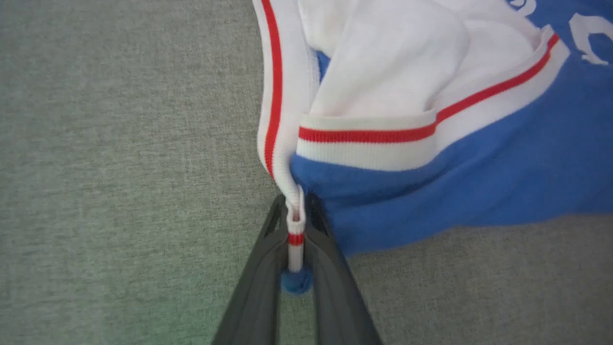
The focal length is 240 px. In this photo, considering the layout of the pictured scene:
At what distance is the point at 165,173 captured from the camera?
0.099 meters

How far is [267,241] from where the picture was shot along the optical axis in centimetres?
7.3

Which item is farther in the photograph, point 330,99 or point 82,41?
point 82,41

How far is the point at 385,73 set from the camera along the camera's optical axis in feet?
0.317

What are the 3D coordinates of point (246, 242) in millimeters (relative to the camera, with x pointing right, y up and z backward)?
(-24, -31, -97)

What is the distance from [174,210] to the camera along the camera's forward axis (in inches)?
3.80

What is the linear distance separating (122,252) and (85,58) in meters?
0.096

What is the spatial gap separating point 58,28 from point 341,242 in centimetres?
18.0

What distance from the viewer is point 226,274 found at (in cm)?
9.5

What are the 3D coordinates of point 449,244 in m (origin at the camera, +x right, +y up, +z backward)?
(0.065, -0.035, -0.105)

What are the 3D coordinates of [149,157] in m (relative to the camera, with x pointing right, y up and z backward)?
(-0.066, 0.004, -0.100)

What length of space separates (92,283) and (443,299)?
0.480 feet

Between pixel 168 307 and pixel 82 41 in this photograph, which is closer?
pixel 168 307

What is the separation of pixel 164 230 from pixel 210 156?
0.035 metres

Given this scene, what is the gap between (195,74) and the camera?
111 millimetres

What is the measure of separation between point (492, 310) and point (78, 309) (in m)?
0.175

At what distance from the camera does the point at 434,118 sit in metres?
0.093

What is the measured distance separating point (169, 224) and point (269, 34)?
97mm

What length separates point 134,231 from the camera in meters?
0.094

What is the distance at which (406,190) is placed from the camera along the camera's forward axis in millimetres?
94
